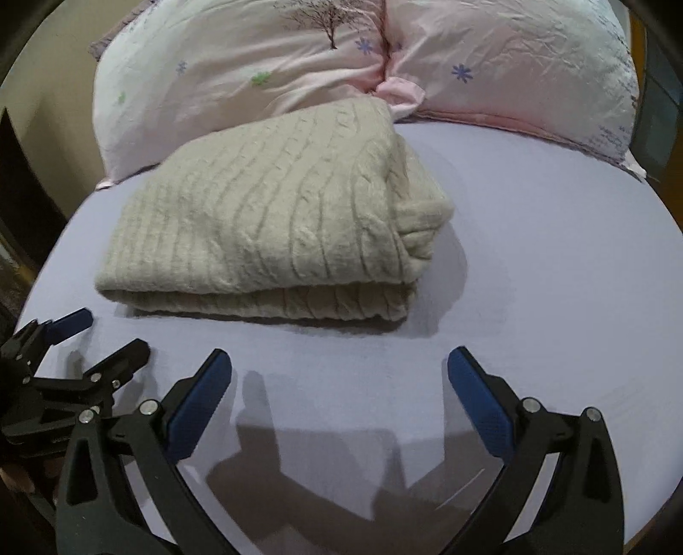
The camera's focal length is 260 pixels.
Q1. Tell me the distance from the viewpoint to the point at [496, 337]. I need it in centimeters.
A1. The camera is 11.4cm from the point at [496, 337].

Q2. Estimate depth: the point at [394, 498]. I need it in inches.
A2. About 3.1in from the camera.

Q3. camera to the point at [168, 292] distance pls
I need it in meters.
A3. I'd say 0.137m.

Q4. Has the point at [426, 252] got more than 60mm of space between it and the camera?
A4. yes

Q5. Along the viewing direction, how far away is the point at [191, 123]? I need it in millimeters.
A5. 263mm or so.

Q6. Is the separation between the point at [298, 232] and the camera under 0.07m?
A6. no

